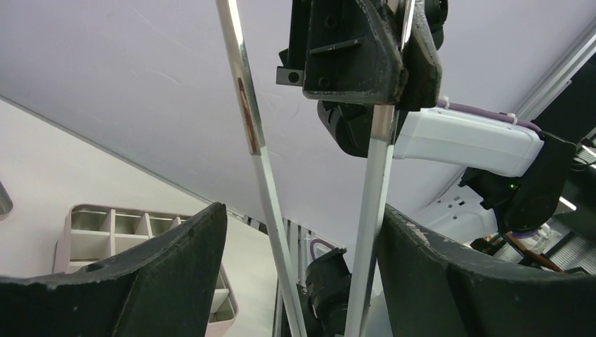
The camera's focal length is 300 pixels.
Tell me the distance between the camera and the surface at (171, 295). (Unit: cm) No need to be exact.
9cm.
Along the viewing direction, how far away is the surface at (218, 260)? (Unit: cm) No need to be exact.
13cm.
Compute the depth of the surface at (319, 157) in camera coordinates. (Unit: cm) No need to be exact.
69cm.
